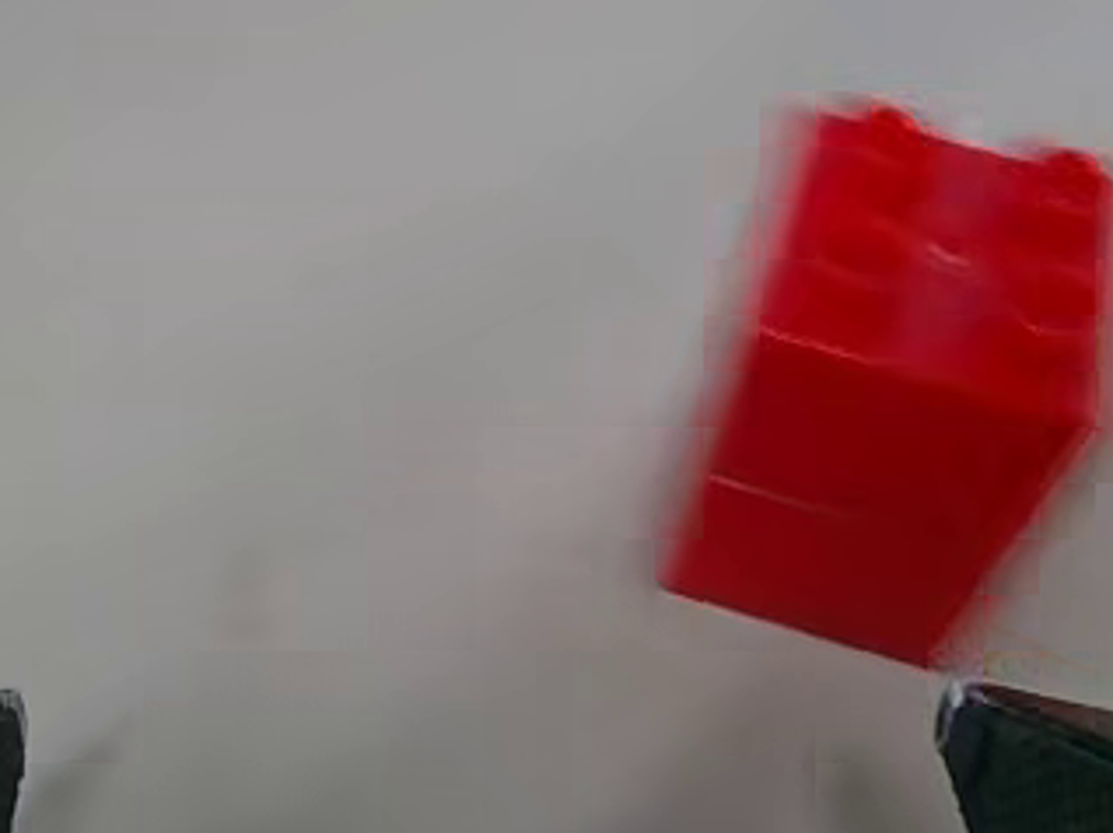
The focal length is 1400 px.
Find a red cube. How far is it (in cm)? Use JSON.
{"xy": [897, 386], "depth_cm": 10.9}
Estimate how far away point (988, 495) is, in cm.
11.3
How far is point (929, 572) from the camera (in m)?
0.122
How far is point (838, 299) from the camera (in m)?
0.111
